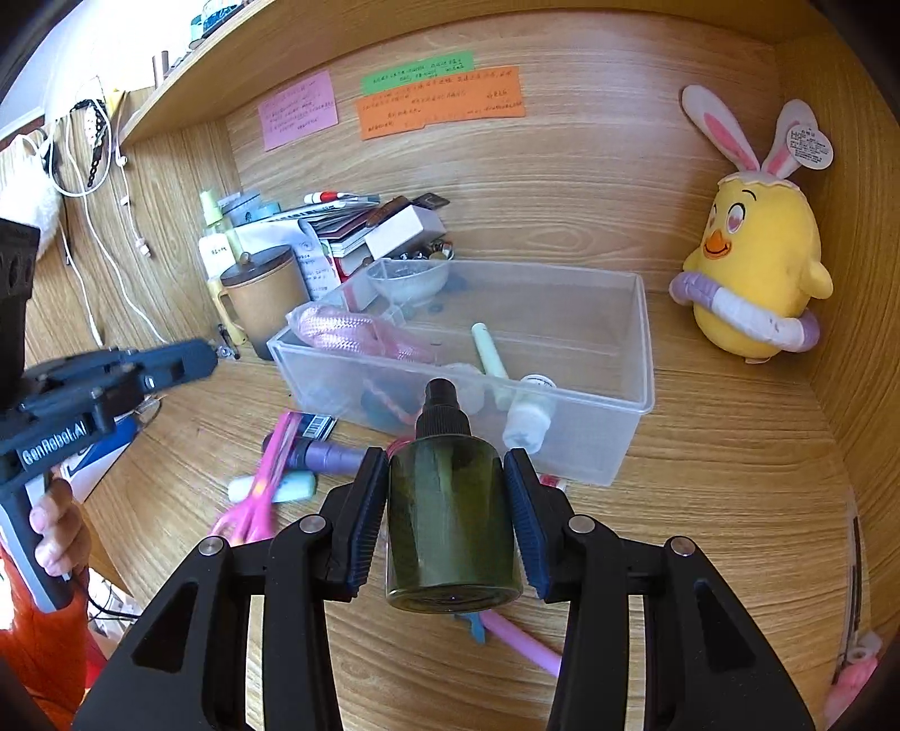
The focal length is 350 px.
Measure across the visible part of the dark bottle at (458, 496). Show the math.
Physical size ≈ 3.6 cm
Edges: (388, 496), (506, 496)
Size in the image = 506 - 388 = 118 px
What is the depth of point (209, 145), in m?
0.37
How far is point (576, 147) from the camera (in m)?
0.30
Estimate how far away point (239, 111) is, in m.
0.37
